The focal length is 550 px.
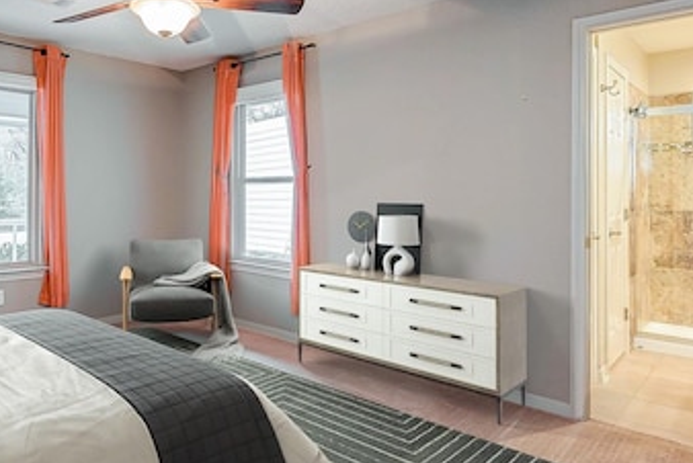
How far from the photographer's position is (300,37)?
14.3 ft

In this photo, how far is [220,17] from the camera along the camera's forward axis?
12.3ft

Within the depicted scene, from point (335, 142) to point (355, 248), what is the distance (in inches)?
33.8

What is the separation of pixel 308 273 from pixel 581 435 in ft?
5.92

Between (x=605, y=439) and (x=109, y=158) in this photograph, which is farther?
(x=109, y=158)

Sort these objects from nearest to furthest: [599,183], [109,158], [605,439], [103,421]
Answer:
1. [103,421]
2. [605,439]
3. [599,183]
4. [109,158]

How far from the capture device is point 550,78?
3.38 metres

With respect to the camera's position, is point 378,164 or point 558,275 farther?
point 378,164

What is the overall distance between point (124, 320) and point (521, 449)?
3.04m

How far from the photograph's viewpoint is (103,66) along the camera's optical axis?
456cm

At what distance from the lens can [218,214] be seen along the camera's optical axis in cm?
498

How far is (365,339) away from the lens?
3.71m

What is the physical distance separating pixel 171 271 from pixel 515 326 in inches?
108

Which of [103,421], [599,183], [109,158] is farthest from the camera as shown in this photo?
[109,158]

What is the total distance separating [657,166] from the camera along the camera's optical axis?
5.31 metres

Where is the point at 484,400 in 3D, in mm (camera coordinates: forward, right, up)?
(3590, 770, -991)

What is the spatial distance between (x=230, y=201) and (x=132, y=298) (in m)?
1.41

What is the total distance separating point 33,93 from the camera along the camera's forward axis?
4.08 m

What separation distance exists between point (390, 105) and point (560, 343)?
1.85 metres

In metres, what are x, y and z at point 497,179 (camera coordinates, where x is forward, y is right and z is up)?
(3.62, 0.88, 0.34)

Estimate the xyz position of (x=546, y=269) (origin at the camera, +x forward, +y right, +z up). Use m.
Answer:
(3.48, 1.10, -0.20)

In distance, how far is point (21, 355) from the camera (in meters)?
2.06
